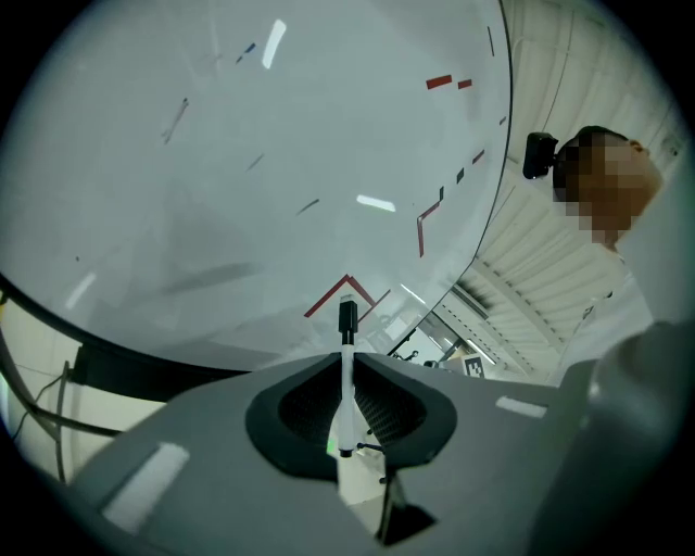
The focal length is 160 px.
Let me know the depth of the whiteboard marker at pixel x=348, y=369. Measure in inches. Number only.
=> 4.2
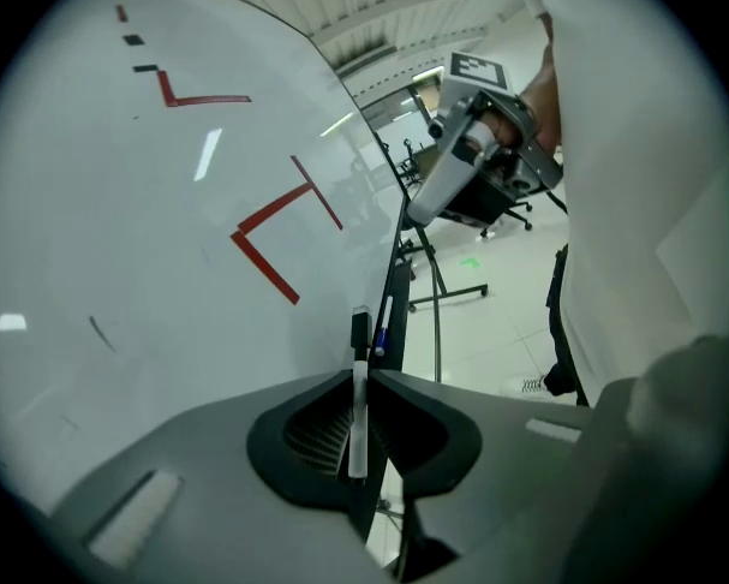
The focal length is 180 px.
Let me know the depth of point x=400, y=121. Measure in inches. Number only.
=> 140.2
